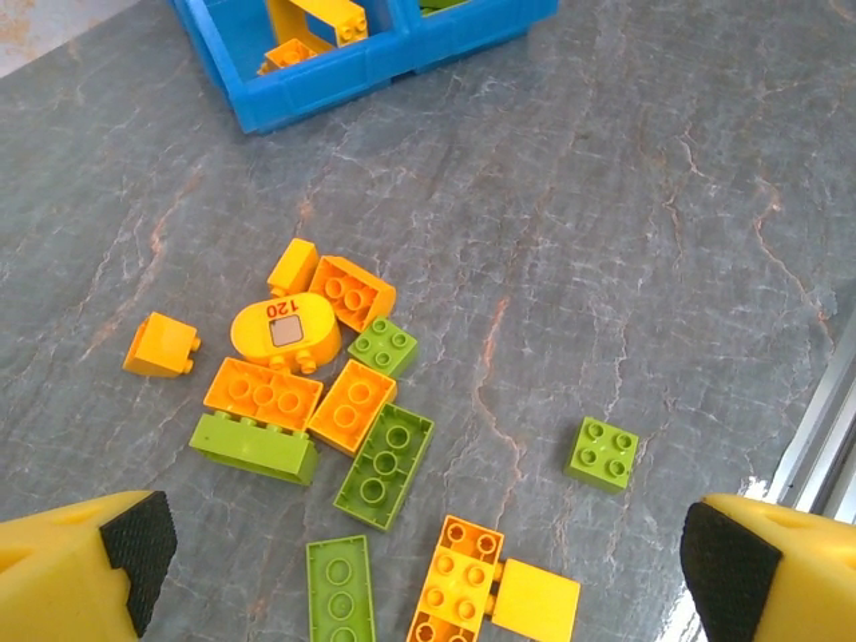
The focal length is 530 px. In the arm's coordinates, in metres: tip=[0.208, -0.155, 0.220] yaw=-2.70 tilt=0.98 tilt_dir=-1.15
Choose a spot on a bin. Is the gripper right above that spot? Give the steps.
Bin: pixel (335, 95)
Where the gripper would land: (426, 587)
Offset right in the image ≈ -0.070 m
Offset up in the image ≈ 0.359 m
Image right, in the arm's axes = (cos(yaw), sin(yaw)) = (cos(-2.70), sin(-2.70)) = (-0.904, -0.427)
Image up, in the arm's axes = (-sin(yaw), cos(yaw)) = (0.427, -0.904)
Move = offset right × image right + offset up × image up = -0.070 × (-0.904, -0.427) + 0.359 × (0.427, -0.904) = (0.217, -0.295) m
Target = tip + move = (0.208, -0.155) + (0.217, -0.295) = (0.425, -0.450) m
Length of the move = √(0.217² + (-0.295)²) = 0.366 m
Lined up (within 0.02 m)? 0.366 ≥ 0.02, so no
